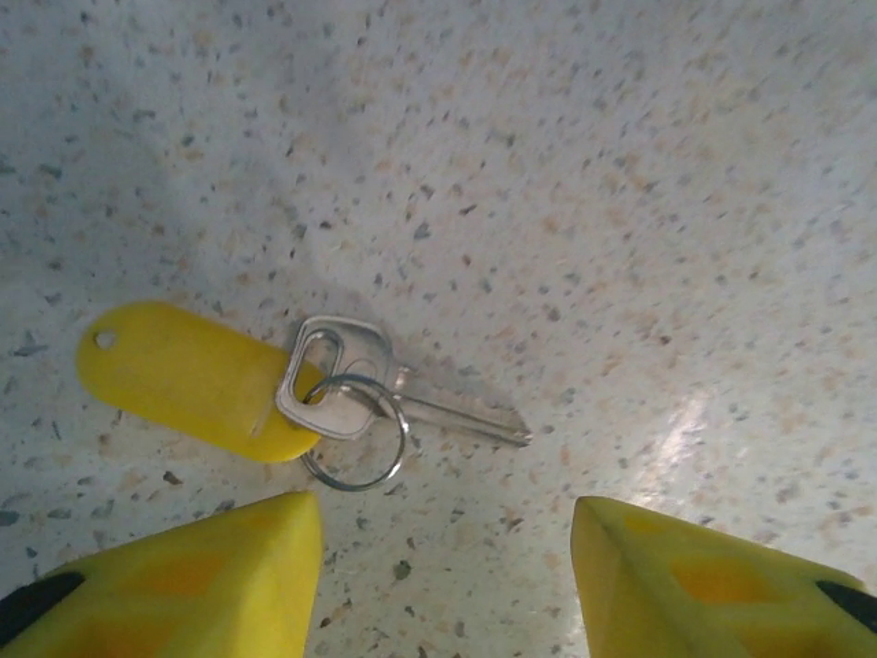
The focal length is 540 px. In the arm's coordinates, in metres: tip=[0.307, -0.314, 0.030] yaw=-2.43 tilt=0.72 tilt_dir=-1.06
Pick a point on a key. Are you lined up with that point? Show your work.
Key: pixel (439, 410)
Going straight down, the gripper lands at: (433, 514)
Gap right in the picture ≈ 0.001 m
Gap up in the picture ≈ 0.021 m
Picture right, in the arm's axes = (cos(yaw), sin(yaw)) = (cos(-2.43), sin(-2.43)) = (-0.757, -0.653)
Picture up, in the arm's axes = (-sin(yaw), cos(yaw)) = (0.653, -0.757)
Move = gap right × picture right + gap up × picture up = 0.001 × (-0.757, -0.653) + 0.021 × (0.653, -0.757) = (0.013, -0.017) m
New position = tip + move = (0.307, -0.314) + (0.013, -0.017) = (0.320, -0.331) m
Distance to move = √(0.013² + (-0.017)²) = 0.021 m
Lined up (within 0.02 m)? 0.021 ≥ 0.02, so no
